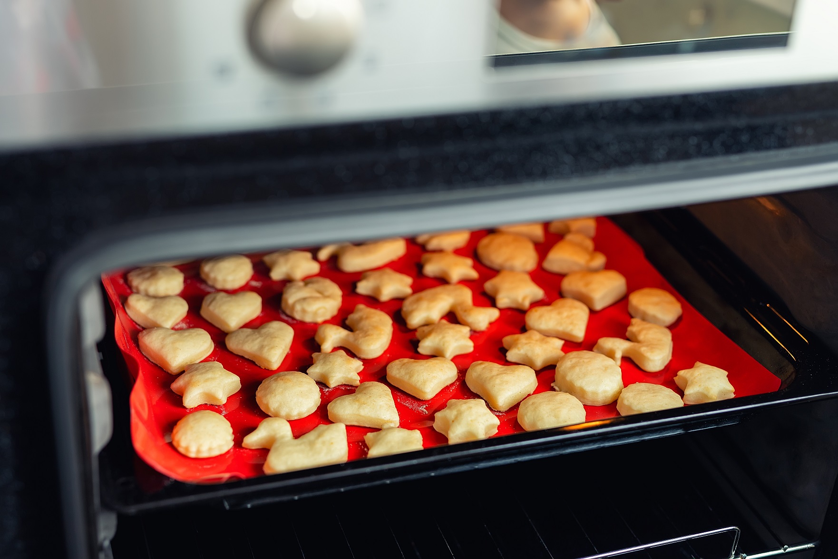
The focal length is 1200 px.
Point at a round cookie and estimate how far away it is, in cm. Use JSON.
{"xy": [550, 411], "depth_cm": 78.0}
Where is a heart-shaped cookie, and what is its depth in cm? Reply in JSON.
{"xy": [175, 347], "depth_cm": 80.0}
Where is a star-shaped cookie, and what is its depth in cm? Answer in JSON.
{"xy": [206, 385], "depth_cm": 77.3}
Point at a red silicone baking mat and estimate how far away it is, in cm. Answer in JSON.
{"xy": [404, 344], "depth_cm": 85.9}
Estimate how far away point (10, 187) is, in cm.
53.2
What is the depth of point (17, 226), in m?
0.54
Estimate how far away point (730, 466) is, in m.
0.86
